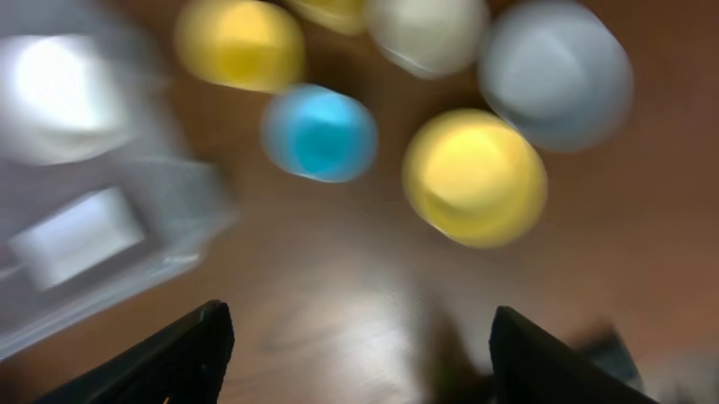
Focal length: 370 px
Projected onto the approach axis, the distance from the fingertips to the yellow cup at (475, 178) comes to 292 mm.
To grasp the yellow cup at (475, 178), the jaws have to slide right.
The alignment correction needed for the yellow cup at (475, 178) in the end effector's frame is 125 mm right and 69 mm down.
